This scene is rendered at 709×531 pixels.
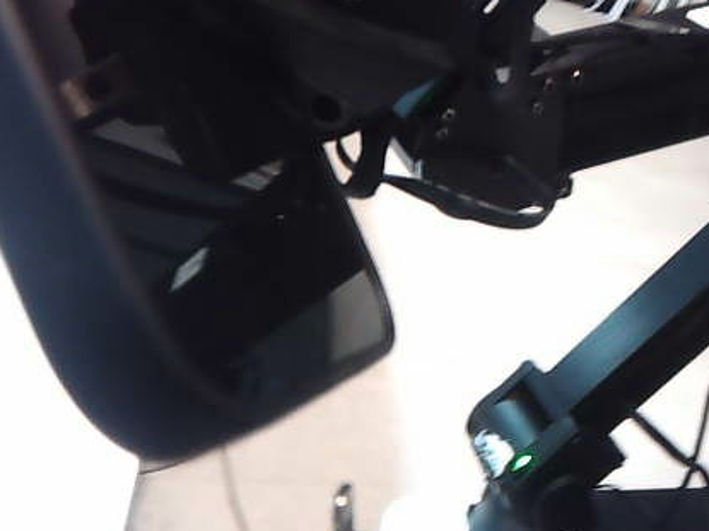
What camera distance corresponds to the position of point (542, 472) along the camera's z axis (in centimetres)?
44.8

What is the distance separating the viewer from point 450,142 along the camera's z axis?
0.966 ft

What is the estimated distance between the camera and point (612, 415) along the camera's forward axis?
0.451 m

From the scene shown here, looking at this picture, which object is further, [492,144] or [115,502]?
[115,502]

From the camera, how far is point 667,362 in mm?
441

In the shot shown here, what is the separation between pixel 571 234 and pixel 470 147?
2475mm

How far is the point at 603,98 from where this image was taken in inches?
12.57

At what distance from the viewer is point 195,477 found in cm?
151.2

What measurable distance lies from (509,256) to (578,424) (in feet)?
6.689

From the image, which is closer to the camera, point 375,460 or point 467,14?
point 467,14

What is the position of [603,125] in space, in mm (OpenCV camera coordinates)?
(107, -60, 326)

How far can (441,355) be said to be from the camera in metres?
1.960

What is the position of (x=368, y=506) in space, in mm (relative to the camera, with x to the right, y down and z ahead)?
(27, 474, 1526)

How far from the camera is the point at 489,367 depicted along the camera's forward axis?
6.429 feet

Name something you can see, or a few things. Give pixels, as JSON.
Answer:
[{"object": "charging cable", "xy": [342, 516]}, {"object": "glossy black phone", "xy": [270, 304]}]

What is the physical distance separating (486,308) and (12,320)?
1.675m

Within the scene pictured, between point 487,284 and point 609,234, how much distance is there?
0.704m

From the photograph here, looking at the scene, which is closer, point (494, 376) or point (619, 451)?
point (619, 451)
